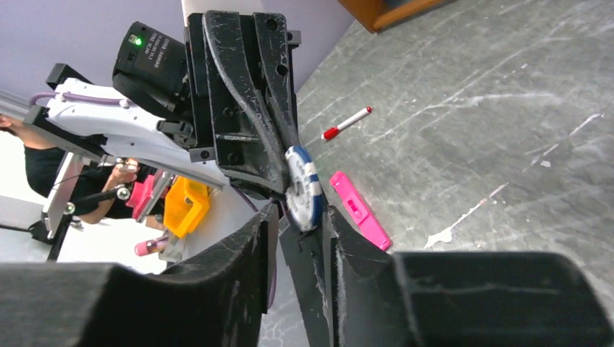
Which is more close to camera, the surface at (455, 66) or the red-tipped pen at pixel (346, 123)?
the surface at (455, 66)
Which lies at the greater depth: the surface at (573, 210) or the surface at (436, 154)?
the surface at (436, 154)
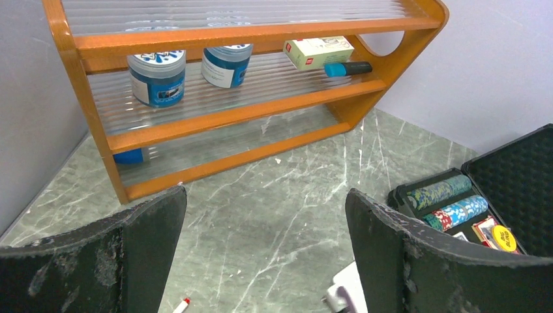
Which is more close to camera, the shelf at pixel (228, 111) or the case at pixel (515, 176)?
the shelf
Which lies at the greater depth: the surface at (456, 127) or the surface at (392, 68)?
the surface at (456, 127)
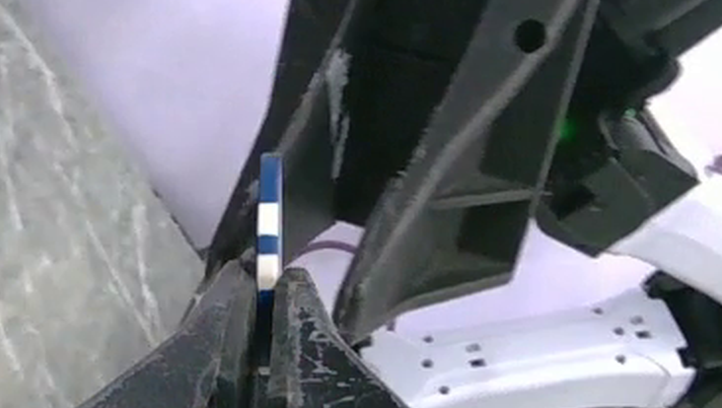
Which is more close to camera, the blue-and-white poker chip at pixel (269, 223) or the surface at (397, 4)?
the blue-and-white poker chip at pixel (269, 223)
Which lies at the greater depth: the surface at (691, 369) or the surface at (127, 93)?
the surface at (127, 93)
